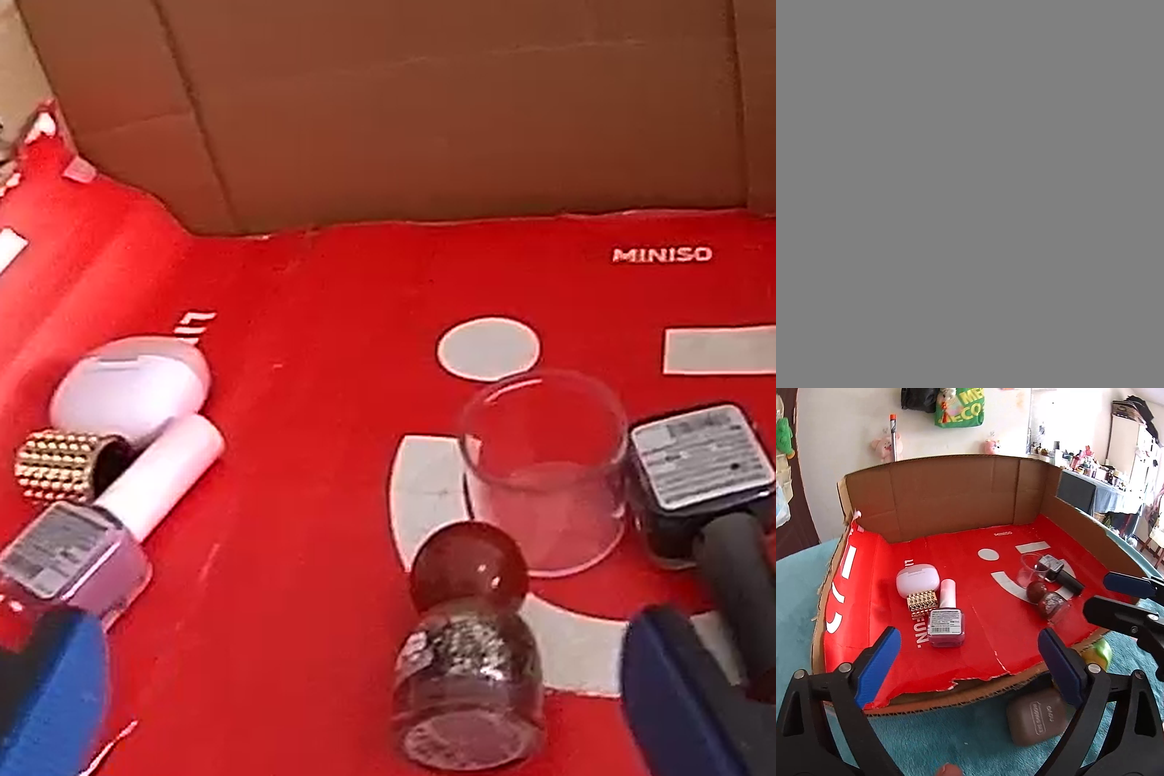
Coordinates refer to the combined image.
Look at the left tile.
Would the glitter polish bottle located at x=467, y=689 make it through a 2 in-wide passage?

yes

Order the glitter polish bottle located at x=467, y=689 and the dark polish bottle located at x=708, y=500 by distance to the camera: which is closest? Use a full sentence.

Of the two, the glitter polish bottle located at x=467, y=689 and the dark polish bottle located at x=708, y=500, the one nearest the camera is the glitter polish bottle.

